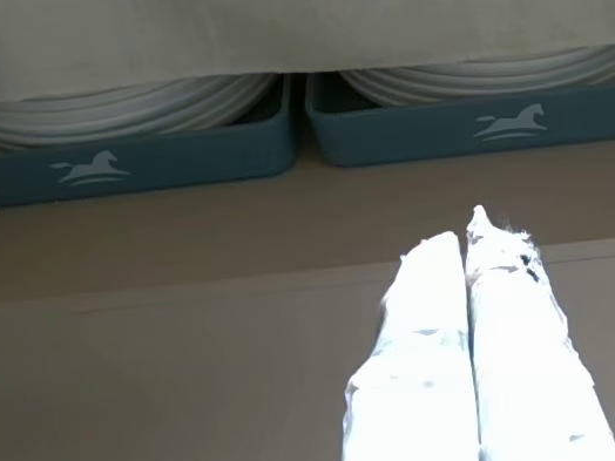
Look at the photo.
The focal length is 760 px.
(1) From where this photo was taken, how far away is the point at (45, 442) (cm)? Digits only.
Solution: 56
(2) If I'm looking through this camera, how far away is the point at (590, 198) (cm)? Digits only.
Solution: 42
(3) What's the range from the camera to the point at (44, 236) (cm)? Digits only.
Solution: 49
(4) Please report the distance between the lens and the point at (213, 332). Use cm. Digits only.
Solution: 47
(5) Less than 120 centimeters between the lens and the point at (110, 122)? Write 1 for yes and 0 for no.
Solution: 1
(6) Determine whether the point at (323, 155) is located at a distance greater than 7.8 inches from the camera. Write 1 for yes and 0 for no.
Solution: 1
